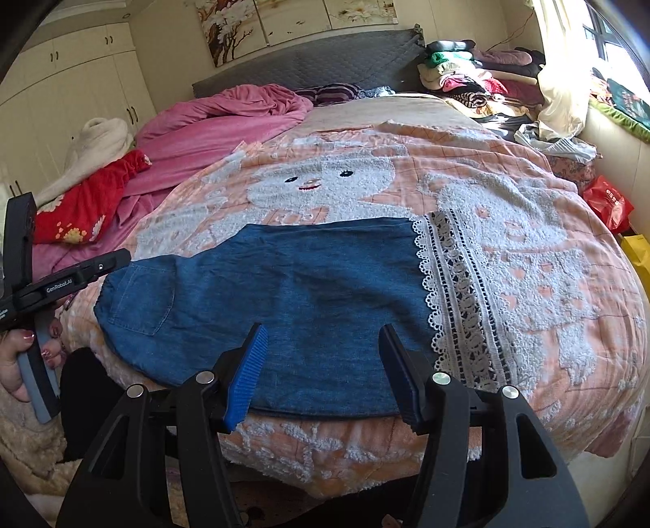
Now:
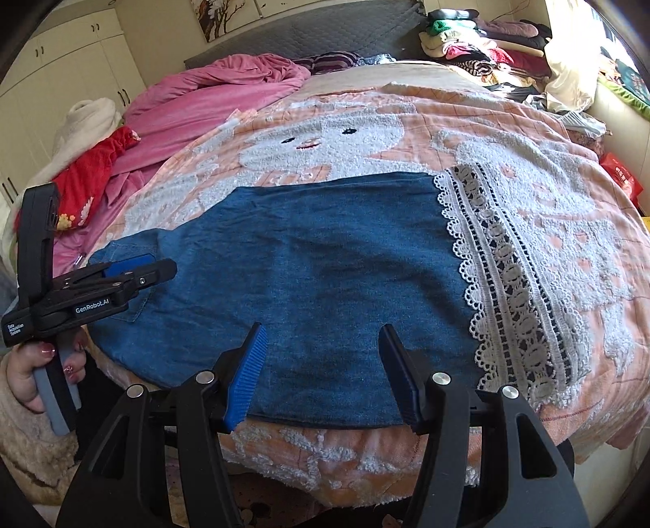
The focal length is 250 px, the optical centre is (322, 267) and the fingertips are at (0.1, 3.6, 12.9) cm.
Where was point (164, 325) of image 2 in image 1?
[182, 340]
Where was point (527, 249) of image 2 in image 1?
[483, 282]
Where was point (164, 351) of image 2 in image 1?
[182, 361]
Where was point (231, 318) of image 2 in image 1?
[243, 335]
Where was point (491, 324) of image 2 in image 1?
[448, 341]
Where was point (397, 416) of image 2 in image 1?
[377, 410]
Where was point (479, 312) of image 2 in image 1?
[439, 332]
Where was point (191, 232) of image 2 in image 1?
[206, 261]
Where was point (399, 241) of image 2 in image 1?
[380, 276]
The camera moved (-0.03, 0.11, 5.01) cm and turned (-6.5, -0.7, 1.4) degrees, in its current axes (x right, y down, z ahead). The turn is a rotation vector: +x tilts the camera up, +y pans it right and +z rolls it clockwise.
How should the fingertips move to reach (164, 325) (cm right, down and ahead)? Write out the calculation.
Same point in image 1: (182, 340)
Lens distortion: too large to triangulate
Depth by eye ≈ 20.0 cm
Right of the camera ≈ -15.2 cm
Down from the camera ≈ 5.6 cm
Offset = (right, down, depth) − fingertips = (-15.2, 5.6, 20.0) − (0.1, 3.6, 12.9) = (-15.3, 2.0, 7.1) cm
Between the fingers? no
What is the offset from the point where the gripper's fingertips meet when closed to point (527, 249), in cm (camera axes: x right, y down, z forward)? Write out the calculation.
Same point in image 1: (483, 282)
Lens distortion: too large to triangulate
Depth by eye ≈ 12.4 cm
Right of the camera ≈ 13.6 cm
Down from the camera ≈ -1.2 cm
Offset = (right, down, depth) − fingertips = (13.6, -1.2, 12.4) − (0.1, 3.6, 12.9) = (13.5, -4.8, -0.5) cm
Between the fingers? no
